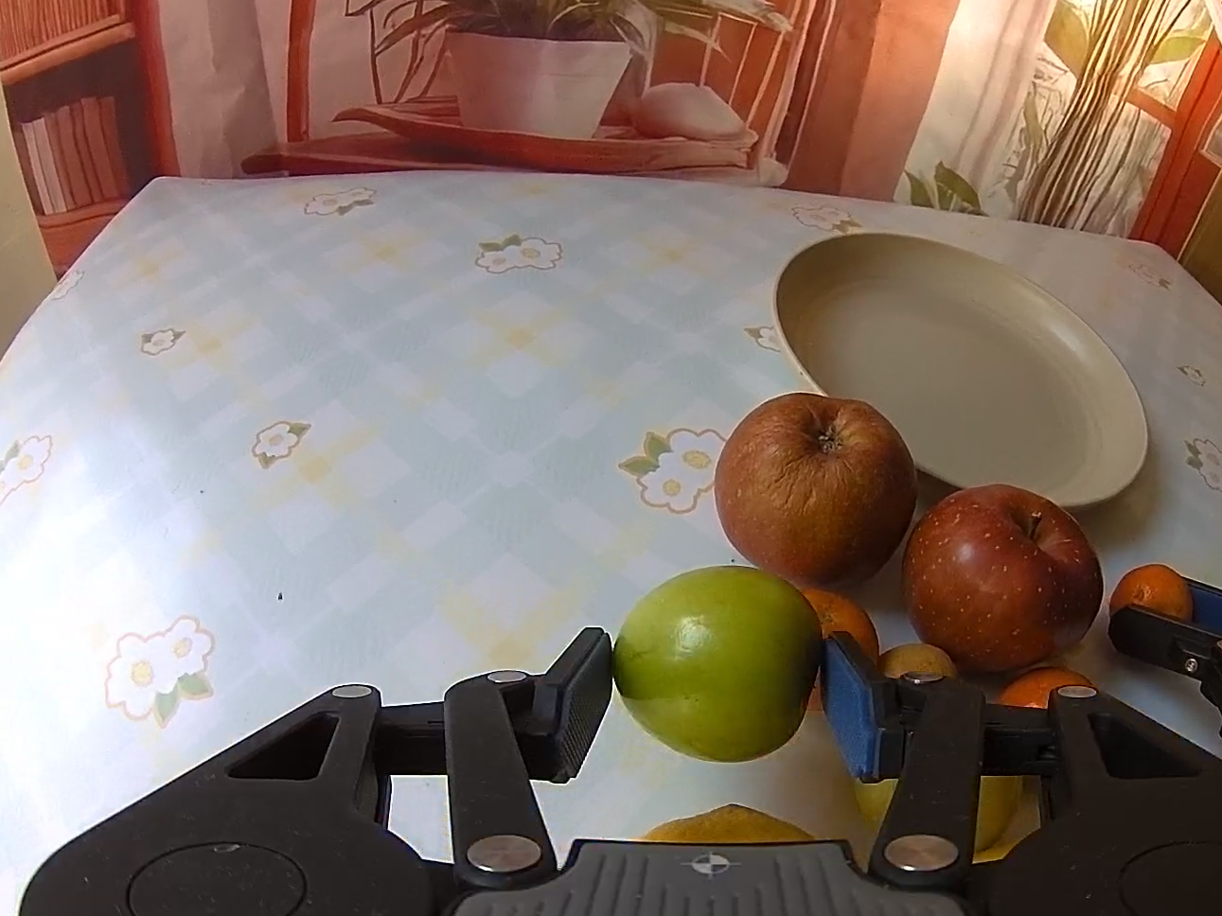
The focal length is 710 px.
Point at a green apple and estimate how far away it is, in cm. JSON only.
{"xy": [717, 661], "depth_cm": 13.2}
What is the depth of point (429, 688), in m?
0.195
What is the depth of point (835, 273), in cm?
35.8
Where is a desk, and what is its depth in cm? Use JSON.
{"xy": [348, 406], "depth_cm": 26.1}
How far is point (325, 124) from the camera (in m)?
0.461
